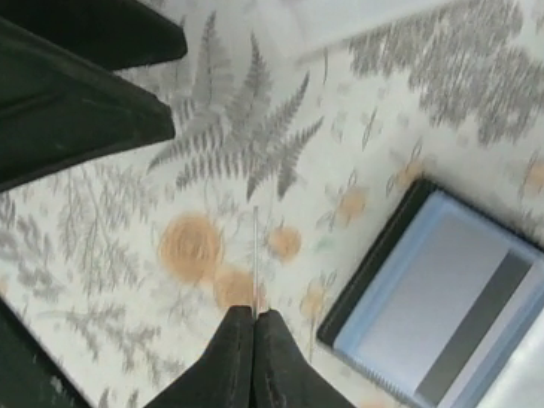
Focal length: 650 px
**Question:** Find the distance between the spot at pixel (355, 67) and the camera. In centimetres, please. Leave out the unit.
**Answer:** 35.9

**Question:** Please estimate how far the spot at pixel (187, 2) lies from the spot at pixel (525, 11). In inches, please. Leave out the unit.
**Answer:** 7.5

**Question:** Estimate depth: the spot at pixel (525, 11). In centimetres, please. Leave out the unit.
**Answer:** 33.6

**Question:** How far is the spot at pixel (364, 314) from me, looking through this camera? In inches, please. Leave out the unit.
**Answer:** 13.0

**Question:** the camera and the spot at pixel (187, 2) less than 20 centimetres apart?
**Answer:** Nope.

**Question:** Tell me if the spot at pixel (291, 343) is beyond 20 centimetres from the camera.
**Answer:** Nope.

